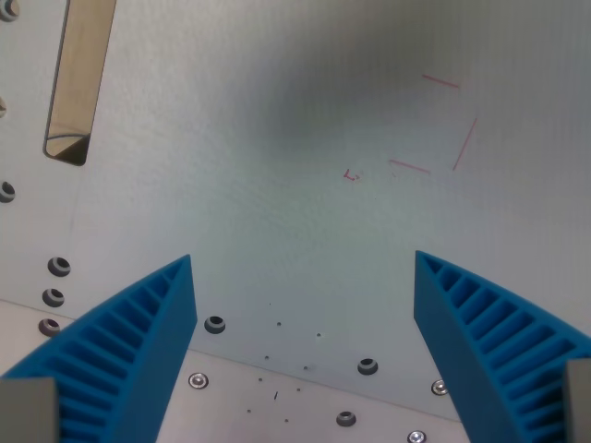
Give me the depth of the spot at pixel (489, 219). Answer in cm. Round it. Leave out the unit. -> 49
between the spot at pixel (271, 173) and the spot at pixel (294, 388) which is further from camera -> spot at pixel (294, 388)
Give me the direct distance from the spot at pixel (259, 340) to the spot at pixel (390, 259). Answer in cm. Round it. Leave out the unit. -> 15
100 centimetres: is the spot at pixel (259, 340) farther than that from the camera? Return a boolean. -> False
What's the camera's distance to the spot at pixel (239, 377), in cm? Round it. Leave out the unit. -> 56
